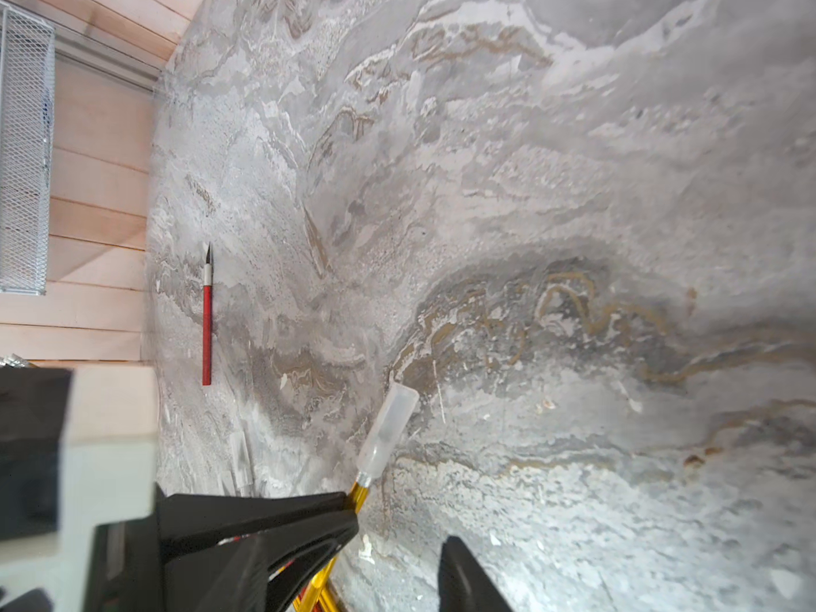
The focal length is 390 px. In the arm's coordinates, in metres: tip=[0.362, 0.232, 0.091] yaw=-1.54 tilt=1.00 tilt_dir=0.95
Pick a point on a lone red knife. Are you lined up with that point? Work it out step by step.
Lone red knife: pixel (207, 322)
Spot straight below the gripper: (357, 560)
Offset right in the image ≈ -0.330 m
Offset up in the image ≈ 0.090 m
Image right, in the arm's axes = (cos(yaw), sin(yaw)) = (cos(-1.54), sin(-1.54)) = (0.031, -1.000)
Image up, in the arm's axes = (-sin(yaw), cos(yaw)) = (1.000, 0.031)
Move = offset right * image right + offset up * image up = -0.330 * (0.031, -1.000) + 0.090 * (1.000, 0.031) = (0.080, 0.333) m
New position = tip + move = (0.362, 0.232) + (0.080, 0.333) = (0.442, 0.565) m
Length of the move = sqrt(0.080^2 + 0.333^2) = 0.342 m
Lined up (within 0.02 m)? 0.342 >= 0.02, so no
